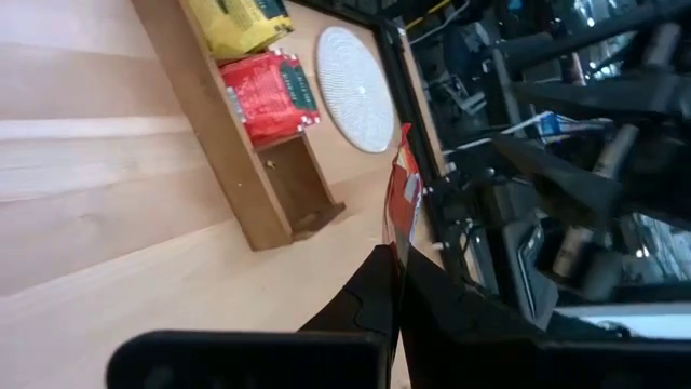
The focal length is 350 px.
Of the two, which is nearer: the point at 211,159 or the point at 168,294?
the point at 168,294

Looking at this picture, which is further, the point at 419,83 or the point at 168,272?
the point at 419,83

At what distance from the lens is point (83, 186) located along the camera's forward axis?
0.22 m

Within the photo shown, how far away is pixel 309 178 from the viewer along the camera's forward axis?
0.35 m

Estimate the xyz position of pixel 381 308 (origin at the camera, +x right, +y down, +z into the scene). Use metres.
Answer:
(0.006, 0.021, 0.066)

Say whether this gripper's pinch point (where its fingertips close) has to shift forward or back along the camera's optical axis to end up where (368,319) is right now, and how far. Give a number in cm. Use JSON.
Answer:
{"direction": "back", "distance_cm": 4.8}

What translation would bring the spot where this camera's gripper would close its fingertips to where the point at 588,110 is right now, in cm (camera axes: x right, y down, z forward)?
(14.0, -7.3, 10.7)

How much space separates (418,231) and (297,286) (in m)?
0.31

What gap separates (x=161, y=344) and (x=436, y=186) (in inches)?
25.92

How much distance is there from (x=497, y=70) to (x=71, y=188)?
37.26 inches

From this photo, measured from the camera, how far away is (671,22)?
0.712 ft

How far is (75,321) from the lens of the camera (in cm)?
19.9

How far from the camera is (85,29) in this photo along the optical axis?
9.42 inches

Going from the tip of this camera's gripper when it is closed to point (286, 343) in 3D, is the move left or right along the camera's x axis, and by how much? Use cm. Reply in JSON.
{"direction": "left", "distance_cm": 1.6}

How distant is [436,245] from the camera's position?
0.66 m

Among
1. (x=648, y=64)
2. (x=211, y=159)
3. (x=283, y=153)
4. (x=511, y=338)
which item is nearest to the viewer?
(x=511, y=338)

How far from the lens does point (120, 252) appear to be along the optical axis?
0.744ft

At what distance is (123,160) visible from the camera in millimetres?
242

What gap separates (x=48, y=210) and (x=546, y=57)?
1050 millimetres

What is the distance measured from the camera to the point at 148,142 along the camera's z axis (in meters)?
0.26

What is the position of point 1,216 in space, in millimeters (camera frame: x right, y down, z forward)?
(-184, 10, 184)

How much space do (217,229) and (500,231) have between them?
762 mm

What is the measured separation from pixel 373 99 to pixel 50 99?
0.43m

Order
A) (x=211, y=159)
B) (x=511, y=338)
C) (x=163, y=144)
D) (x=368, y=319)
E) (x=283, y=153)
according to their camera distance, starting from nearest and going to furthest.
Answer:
1. (x=511, y=338)
2. (x=368, y=319)
3. (x=163, y=144)
4. (x=211, y=159)
5. (x=283, y=153)

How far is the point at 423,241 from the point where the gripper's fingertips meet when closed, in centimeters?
52.7

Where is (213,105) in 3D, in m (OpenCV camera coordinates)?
(-0.107, -0.073, 0.275)
